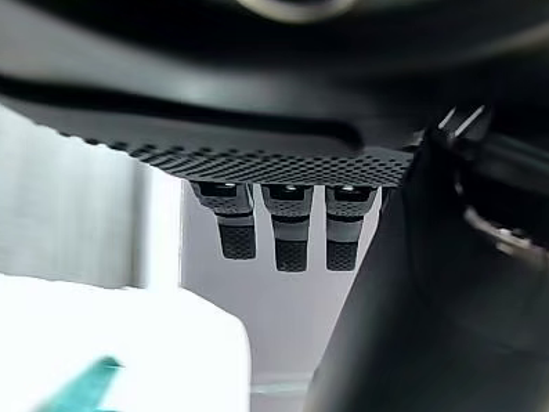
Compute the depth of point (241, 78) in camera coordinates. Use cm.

6.2 centimetres, roughly.

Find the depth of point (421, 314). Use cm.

Point (421, 314) sits about 6.9 centimetres away.

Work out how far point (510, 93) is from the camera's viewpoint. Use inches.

It's roughly 2.3 inches from the lens.

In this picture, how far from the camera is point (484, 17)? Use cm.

Looks like 5.1 centimetres.

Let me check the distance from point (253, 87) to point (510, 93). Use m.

About 0.036 metres, straight-line.

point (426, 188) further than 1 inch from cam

Yes.

